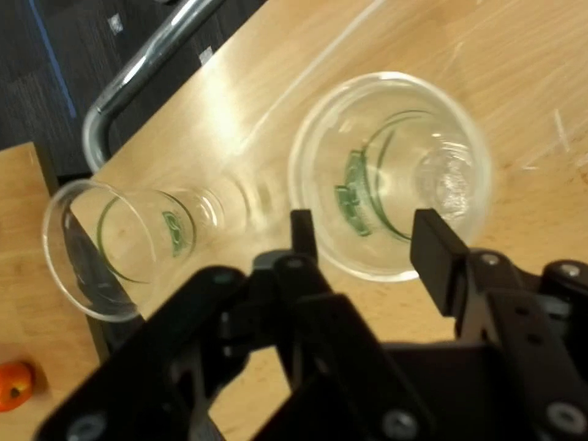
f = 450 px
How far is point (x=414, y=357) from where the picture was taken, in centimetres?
Depth: 9.0 centimetres.

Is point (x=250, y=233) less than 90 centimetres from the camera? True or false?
true

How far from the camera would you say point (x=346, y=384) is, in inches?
Depth: 2.9 inches.

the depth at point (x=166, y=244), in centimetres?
30.4 centimetres or so.

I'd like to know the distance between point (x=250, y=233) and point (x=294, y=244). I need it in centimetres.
I'd say 23.9 centimetres.

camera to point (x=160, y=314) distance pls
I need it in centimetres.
Point (x=160, y=314) sits about 10.2 centimetres away.

